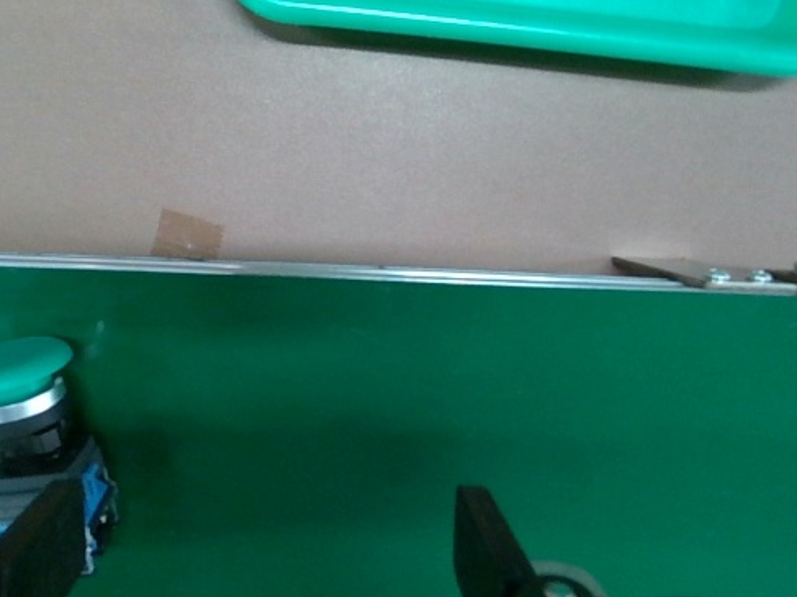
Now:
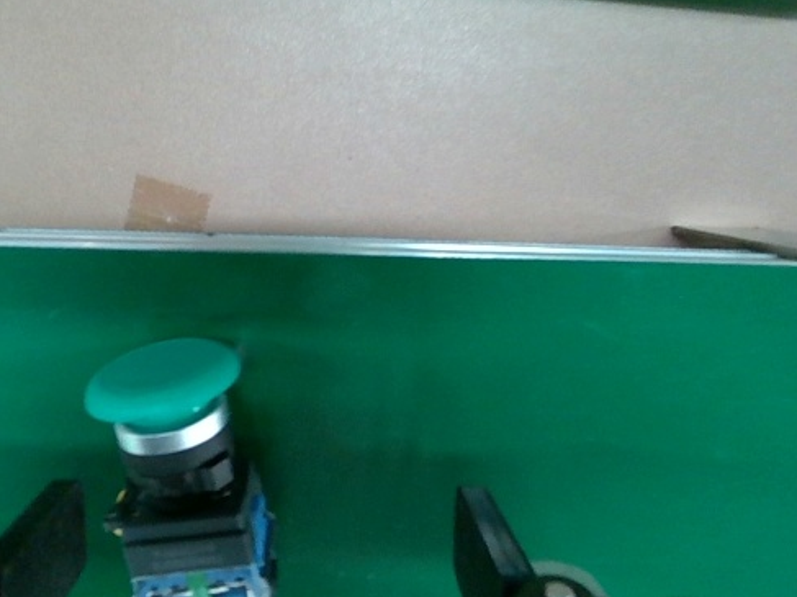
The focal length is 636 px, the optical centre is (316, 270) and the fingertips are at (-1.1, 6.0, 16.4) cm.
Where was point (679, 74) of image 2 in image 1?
[616, 131]
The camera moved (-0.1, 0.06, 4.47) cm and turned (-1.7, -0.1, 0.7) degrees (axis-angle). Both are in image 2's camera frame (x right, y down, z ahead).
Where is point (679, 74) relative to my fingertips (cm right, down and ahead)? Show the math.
Match in image 1: (616, 131)
Lens distortion: small
Without the rotation = (616, 131) rotated by (1.7, 0.1, -0.7) degrees = (618, 107)
Disparity in x = 618 − 679 = -61 px
Pixels from centre = 618 − 316 = 302 px
Depth = (focal length × move right − pixels from centre × move ahead) ÷ disparity = (636 × (-0.1) − 302 × 4.47) ÷ (-61) = (-63.6 − 1349.94) ÷ (-61) = -1413.54 ÷ (-61) = 23.2 cm
Right of the camera ≈ 13.5 cm
Down from the camera ≈ -7.2 cm
Offset = (right, down, depth) − fingertips = (13.5, -7.2, 23.2) − (-1.1, 6.0, 16.4) = (14.6, -13.2, 6.8) cm
Between the fingers? no
